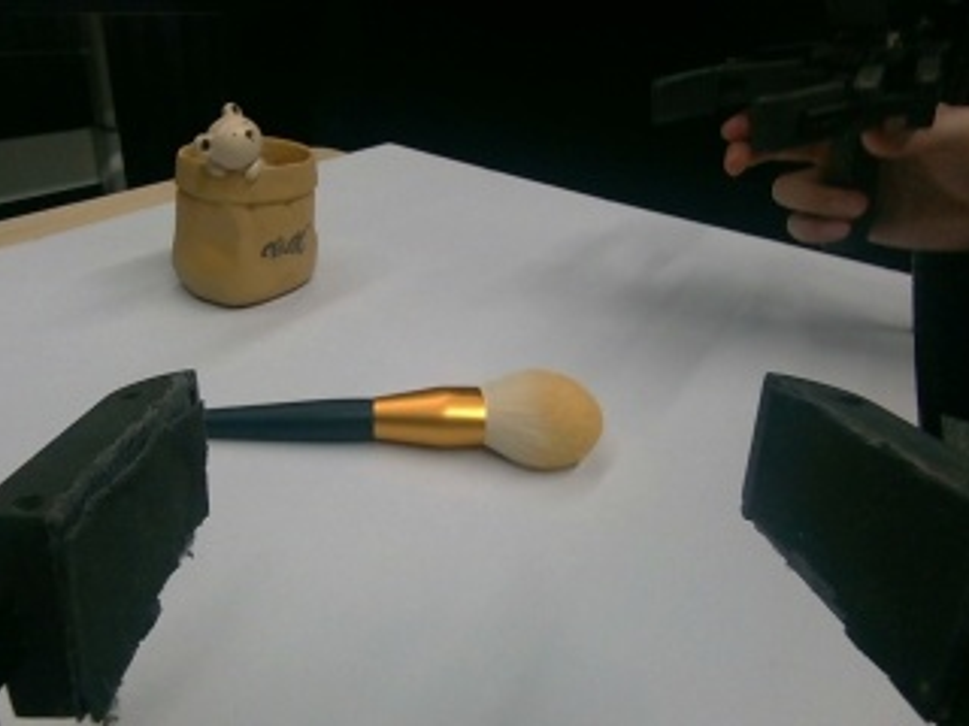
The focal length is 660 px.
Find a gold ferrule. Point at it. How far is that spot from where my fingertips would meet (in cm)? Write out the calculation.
Where the fingertips would meet: at (474, 406), depth ≈ 11.4 cm
Gold ferrule: at (434, 415), depth ≈ 27.4 cm
Ahead = object depth − fingertip depth = 27.4 − 11.4 = 16.0 cm
Right of the fingertips ≈ -0.3 cm
Down from the fingertips ≈ 1.4 cm
Total distance = √(ahead² + right² + down²) = √(16.0² + (-0.3)² + 1.4²) = 16.1 cm
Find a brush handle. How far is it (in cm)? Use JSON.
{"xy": [334, 418], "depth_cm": 27.5}
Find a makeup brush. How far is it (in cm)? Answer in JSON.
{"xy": [528, 415], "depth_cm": 26.9}
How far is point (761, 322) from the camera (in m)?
0.42
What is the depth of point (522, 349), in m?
0.36
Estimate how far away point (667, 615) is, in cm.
22.2
